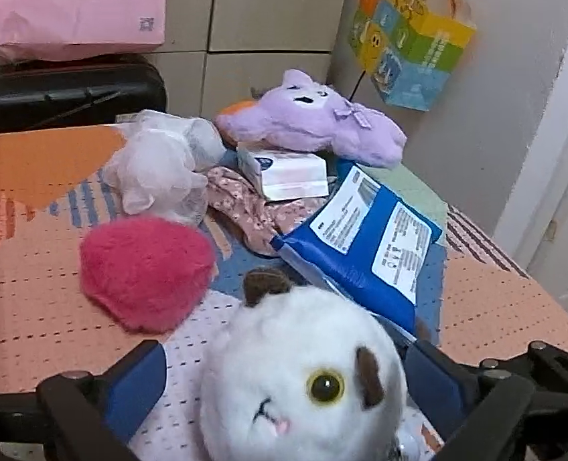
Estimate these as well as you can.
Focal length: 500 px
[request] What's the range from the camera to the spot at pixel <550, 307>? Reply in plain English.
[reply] From where the picture was taken, the spot at pixel <550, 307> is about 29.8 cm away.
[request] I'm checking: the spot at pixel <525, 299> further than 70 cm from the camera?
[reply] no
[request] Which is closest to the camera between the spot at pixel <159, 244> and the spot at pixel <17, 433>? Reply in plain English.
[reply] Comparing the spot at pixel <159, 244> and the spot at pixel <17, 433>, the smaller distance from the camera belongs to the spot at pixel <17, 433>.
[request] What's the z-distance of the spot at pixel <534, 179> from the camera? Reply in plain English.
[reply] From the lens, the spot at pixel <534, 179> is about 78.6 cm away.
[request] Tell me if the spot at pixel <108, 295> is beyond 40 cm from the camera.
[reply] no
